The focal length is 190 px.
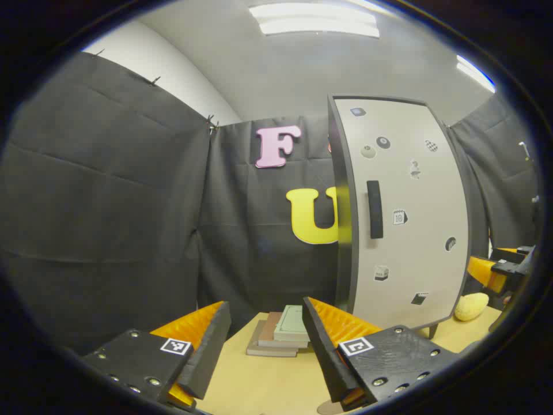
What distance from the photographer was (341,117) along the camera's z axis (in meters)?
0.496

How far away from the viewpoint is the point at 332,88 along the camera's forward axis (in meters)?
1.916

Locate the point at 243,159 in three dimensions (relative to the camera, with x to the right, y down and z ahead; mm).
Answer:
(-205, -350, 1126)

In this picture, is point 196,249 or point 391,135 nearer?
point 391,135

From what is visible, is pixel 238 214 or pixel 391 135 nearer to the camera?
pixel 391 135

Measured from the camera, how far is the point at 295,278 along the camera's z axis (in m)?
0.902

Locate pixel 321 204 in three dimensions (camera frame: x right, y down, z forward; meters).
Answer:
(0.244, -0.020, 0.970)

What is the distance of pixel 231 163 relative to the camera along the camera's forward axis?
3.721 ft

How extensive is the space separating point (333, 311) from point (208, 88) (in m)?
2.519

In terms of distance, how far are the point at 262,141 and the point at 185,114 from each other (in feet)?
1.875

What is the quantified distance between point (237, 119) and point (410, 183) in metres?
2.705

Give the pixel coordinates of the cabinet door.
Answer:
(405, 219)

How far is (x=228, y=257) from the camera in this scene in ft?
3.215

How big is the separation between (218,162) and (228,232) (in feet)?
1.724

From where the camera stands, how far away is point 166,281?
0.714 m

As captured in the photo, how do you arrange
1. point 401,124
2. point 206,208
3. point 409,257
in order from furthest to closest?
point 206,208, point 401,124, point 409,257

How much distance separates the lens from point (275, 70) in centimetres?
165.6

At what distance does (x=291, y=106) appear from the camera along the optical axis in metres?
2.398

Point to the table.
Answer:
(268,380)
